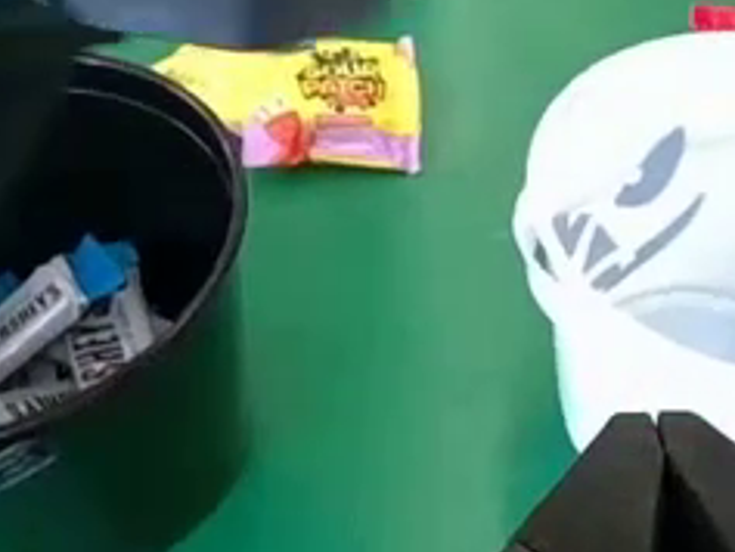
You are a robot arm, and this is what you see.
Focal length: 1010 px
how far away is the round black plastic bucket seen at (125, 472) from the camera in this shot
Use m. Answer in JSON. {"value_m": 0.292}
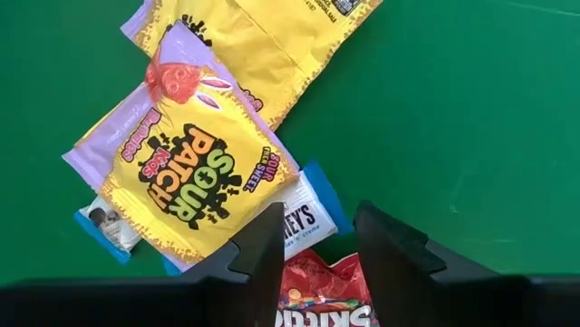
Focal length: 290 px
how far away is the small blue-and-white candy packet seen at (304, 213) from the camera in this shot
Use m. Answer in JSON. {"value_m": 0.120}
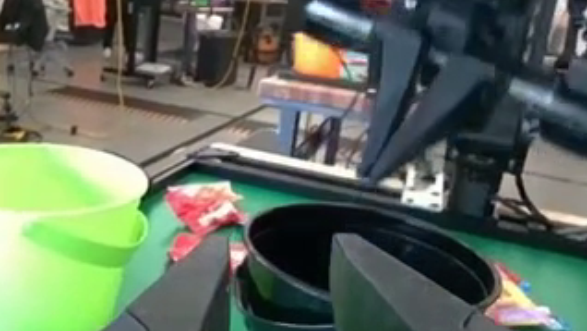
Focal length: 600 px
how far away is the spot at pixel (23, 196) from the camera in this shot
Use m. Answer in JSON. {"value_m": 0.436}
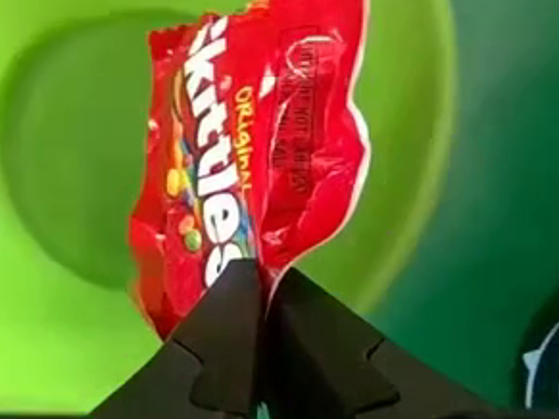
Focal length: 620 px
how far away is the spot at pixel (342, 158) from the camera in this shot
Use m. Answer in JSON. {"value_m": 0.100}
